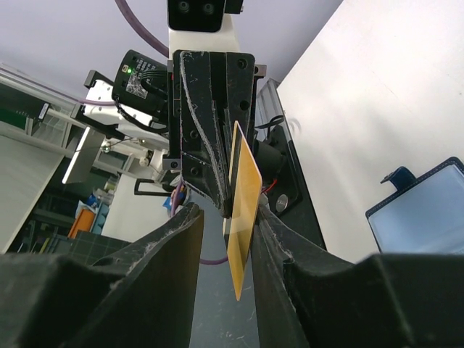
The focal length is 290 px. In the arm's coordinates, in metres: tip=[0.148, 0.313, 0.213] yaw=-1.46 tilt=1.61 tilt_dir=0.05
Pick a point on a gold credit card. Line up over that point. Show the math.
Gold credit card: at (245, 180)
Going straight down, the gripper lands at: (235, 211)
Offset right in the image ~ 0.024 m
Offset up in the image ~ -0.002 m
Image right, in the arm's axes = (cos(yaw), sin(yaw)) = (cos(-1.46), sin(-1.46)) = (0.111, -0.994)
Image up, in the arm's axes = (-sin(yaw), cos(yaw)) = (0.994, 0.111)
Move = offset right * image right + offset up * image up = 0.024 * (0.111, -0.994) + (-0.002) * (0.994, 0.111) = (0.001, -0.024) m
New position = tip + move = (0.148, 0.313) + (0.001, -0.024) = (0.149, 0.289) m
Length of the move = sqrt(0.001**2 + (-0.024)**2) = 0.024 m
Lined up before the move (within 0.02 m)? 0.024 >= 0.02, so no
